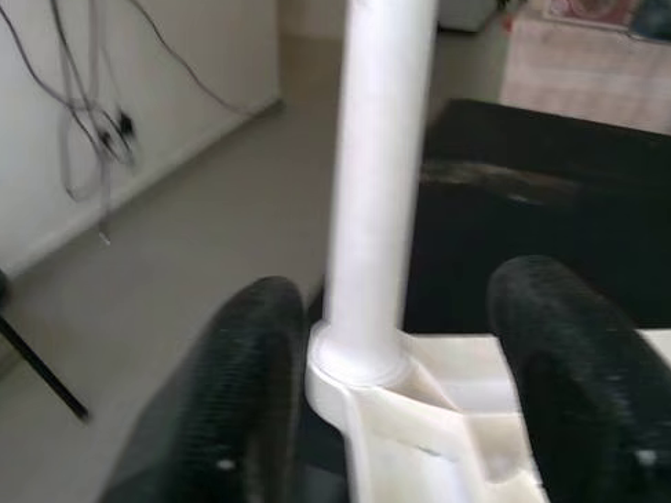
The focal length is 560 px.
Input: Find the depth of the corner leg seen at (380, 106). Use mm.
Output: 213
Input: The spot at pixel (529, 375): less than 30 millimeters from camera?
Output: No.
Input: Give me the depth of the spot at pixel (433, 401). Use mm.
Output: 255
